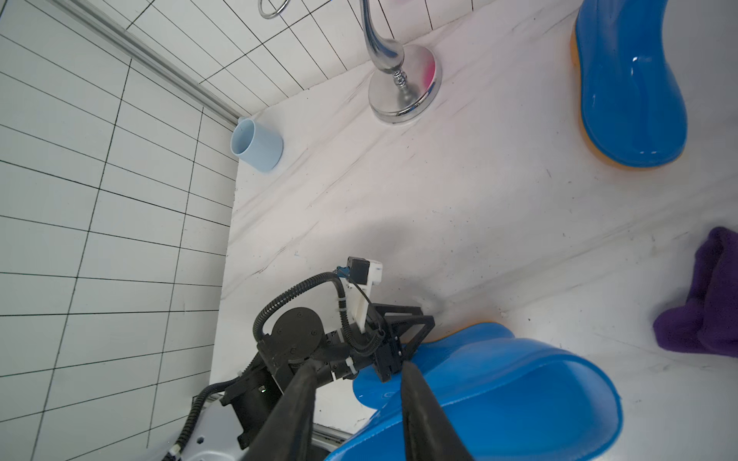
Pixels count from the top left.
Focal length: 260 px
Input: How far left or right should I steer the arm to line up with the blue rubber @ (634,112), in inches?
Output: Probably 12.6 inches right.
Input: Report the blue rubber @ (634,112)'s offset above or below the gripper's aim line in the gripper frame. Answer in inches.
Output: You'd move 2.7 inches up.
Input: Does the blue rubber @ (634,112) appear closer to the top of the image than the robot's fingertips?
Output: Yes.
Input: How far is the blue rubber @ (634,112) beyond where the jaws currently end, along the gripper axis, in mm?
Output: Looks like 270 millimetres.
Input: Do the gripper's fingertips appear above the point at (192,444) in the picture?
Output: Yes.
